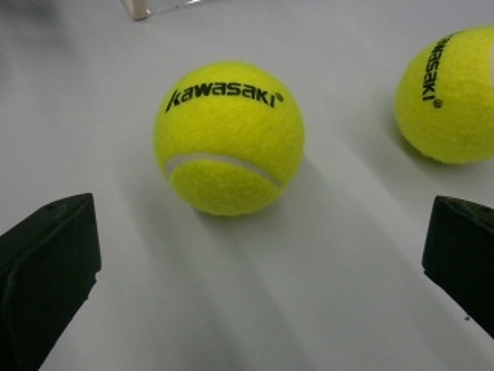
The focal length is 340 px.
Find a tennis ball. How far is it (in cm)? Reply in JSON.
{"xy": [474, 99], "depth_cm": 14.7}
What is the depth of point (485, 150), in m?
0.16
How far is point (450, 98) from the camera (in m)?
0.15
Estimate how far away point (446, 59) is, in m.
0.15
